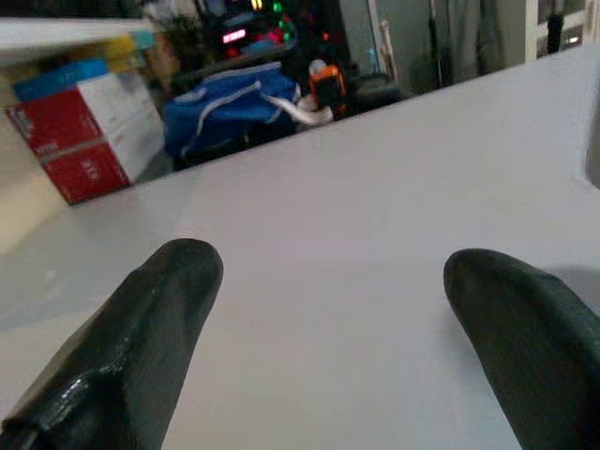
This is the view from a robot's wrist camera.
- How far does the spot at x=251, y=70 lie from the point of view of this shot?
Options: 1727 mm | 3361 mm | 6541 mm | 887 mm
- 887 mm
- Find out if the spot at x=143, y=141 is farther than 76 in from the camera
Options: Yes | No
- No
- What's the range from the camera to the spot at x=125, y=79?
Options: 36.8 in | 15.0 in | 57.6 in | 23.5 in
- 36.8 in
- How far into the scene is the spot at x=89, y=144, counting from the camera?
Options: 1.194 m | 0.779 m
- 0.779 m
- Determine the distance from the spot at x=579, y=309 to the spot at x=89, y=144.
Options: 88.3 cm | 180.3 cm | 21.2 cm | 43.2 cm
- 88.3 cm
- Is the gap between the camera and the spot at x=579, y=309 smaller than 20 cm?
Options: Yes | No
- Yes
